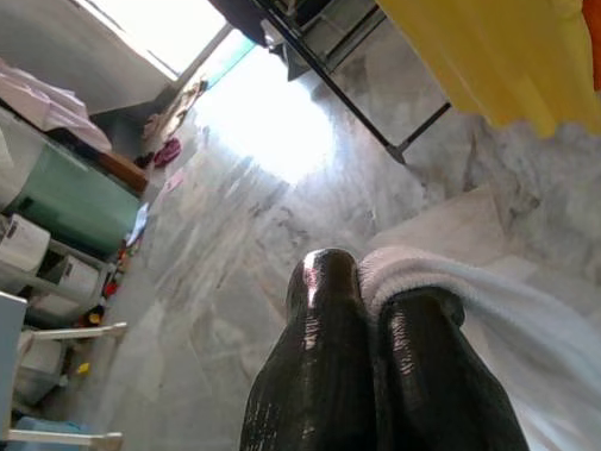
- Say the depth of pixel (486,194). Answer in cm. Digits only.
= 104.9
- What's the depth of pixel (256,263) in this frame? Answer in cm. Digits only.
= 153.2
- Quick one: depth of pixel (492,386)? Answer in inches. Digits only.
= 2.4
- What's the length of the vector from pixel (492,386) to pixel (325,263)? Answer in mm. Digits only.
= 33
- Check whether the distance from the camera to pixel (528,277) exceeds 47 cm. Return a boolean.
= True
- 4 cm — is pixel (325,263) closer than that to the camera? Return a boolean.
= False
